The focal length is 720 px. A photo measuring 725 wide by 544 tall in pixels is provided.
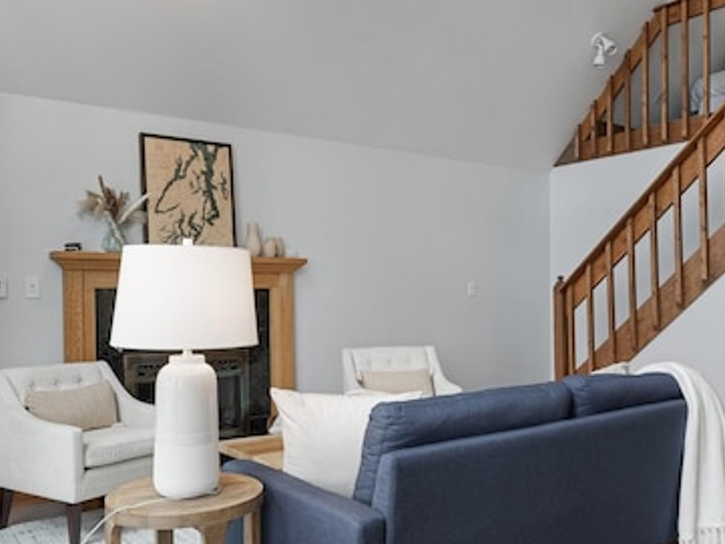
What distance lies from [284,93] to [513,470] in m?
3.59

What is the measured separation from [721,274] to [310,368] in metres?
2.89

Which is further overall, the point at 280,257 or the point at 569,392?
the point at 280,257

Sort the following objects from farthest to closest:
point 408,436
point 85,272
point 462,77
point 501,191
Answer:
point 501,191
point 462,77
point 85,272
point 408,436

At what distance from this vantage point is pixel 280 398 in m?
2.22

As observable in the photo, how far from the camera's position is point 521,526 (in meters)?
2.13

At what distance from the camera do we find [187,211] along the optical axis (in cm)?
479

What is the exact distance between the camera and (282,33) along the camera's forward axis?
4658 mm

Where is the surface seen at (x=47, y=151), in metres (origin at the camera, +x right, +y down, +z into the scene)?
(-1.87, -0.71, 4.40)

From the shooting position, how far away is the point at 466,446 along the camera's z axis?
78.5 inches

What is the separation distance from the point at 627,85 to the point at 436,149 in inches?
67.5

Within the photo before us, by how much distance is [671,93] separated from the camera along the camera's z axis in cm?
631

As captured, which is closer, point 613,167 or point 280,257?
point 280,257

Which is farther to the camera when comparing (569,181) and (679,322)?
(569,181)

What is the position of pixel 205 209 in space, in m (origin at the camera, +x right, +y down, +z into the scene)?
(-1.04, -0.41, 4.87)

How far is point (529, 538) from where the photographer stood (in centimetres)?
216

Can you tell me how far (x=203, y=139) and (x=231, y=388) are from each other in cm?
170

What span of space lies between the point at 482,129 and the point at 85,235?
3.22 m

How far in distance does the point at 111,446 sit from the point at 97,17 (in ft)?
7.81

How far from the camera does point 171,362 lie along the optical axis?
6.78ft

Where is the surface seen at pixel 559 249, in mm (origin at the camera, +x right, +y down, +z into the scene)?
(1857, -205, 6749)

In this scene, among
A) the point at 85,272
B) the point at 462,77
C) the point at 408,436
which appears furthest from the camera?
the point at 462,77

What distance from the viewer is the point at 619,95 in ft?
20.6
